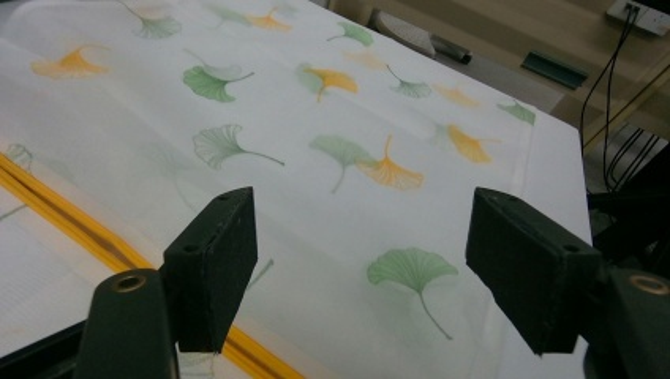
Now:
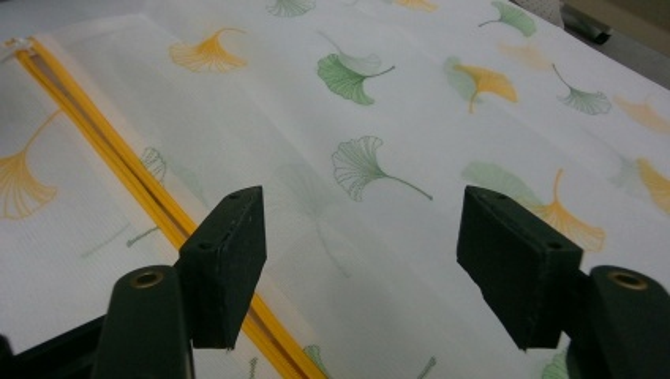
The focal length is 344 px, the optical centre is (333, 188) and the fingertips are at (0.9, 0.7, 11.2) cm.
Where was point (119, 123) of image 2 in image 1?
out of view
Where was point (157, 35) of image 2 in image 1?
[15, 52]
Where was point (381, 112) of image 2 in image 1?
[241, 107]
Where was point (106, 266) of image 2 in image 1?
out of view
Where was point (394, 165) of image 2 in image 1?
[251, 143]
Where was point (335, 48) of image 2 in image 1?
[200, 61]
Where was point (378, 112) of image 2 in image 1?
[238, 107]
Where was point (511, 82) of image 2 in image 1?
[352, 79]
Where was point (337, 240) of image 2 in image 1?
[194, 192]
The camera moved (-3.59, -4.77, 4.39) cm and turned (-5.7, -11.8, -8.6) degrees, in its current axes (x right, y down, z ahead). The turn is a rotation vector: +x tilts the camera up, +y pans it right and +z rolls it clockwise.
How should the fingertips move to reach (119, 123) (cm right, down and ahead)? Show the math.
In image 1: out of view, so can't triangulate
Depth ≈ 18.1 cm
Right of the camera ≈ -11.4 cm
Down from the camera ≈ -3.5 cm
From the fingertips = (right, down, depth) − fingertips = (-11.4, -3.5, 18.1) − (0.9, 0.7, 11.2) = (-12.3, -4.2, 6.9) cm
Would closing now pinch that exact spot? no
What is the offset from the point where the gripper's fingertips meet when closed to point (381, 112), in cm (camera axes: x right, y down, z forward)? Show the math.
In image 1: (241, 107)
Lens distortion: small
With the camera's turn undone = (241, 107) rotated by (5.7, 11.8, 8.6) degrees = (328, 65)
Shift in x = 328 − 381 = -53 px
Pixels from centre = 328 − 333 = -5 px
Depth = (focal length × move right − pixels from centre × move ahead) ÷ shift = (344 × (-3.59) − (-5) × 4.39) ÷ (-53) = (-1234.96 − (-21.95)) ÷ (-53) = -1213.01 ÷ (-53) = 22.9 cm
Right of the camera = (x − centre x) × depth ÷ focal length = (381 − 333) × 22.9 ÷ 344 = 3.2 cm
Down from the camera = (y − centre y) × depth ÷ focal length = (112 − 188) × 22.9 ÷ 344 = -5.1 cm
From the fingertips = (right, down, depth) − fingertips = (3.2, -5.1, 22.9) − (0.9, 0.7, 11.2) = (2.3, -5.8, 11.7) cm
Would closing now pinch that exact spot? no
